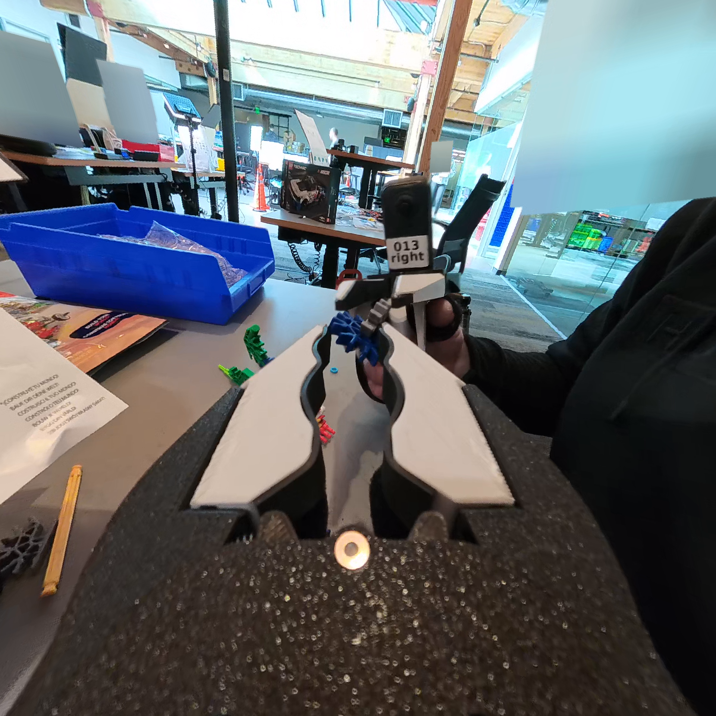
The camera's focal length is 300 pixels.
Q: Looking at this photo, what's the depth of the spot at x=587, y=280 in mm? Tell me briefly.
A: Depth: 3934 mm.
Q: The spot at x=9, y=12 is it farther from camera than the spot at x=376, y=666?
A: yes
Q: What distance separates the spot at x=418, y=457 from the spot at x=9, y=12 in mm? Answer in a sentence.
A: The distance is about 7992 mm.
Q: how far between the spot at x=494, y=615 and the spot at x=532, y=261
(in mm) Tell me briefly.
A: Somewhere around 5060 mm.
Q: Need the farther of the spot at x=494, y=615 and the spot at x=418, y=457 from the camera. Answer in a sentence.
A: That would be the spot at x=418, y=457.
